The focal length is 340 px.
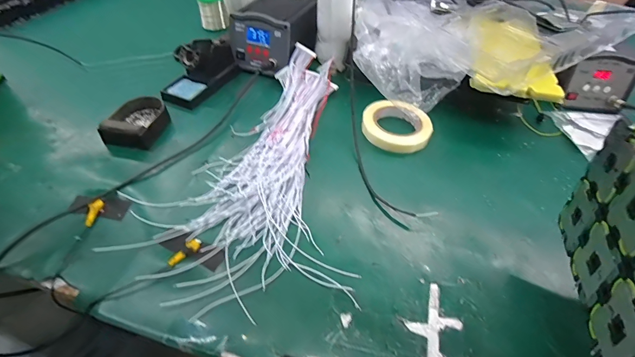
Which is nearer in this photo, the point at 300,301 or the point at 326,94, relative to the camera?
the point at 300,301

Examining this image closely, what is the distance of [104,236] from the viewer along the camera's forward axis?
0.419 meters

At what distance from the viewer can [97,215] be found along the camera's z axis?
44.0 centimetres

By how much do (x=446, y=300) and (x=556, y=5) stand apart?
699 millimetres

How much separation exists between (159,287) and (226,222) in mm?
107

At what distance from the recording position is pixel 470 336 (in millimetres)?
364

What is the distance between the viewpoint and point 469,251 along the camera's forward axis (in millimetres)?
435

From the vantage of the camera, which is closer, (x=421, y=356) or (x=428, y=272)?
(x=421, y=356)

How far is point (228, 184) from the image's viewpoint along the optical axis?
45.6cm

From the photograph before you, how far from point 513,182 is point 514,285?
0.193 meters

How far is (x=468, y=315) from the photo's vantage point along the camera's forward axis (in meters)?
0.379

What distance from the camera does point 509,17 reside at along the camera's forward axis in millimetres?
669

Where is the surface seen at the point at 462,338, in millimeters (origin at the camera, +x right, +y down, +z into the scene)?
(155, 171, 362)

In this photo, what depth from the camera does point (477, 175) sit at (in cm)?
54.2

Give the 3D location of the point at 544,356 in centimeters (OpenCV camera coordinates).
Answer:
(23.7, 18.6, 35.3)

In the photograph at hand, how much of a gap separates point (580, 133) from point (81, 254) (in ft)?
2.592

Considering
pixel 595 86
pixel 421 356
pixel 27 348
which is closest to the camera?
pixel 421 356

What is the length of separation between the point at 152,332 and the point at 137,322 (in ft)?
0.066

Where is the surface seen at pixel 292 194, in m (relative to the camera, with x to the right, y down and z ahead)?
(-0.034, 0.022, 0.470)

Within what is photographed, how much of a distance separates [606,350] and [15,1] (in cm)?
120.1

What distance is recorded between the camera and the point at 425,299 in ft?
1.278

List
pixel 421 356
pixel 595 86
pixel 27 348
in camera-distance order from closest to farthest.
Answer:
pixel 421 356 → pixel 27 348 → pixel 595 86

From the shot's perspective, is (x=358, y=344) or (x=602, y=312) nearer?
(x=602, y=312)
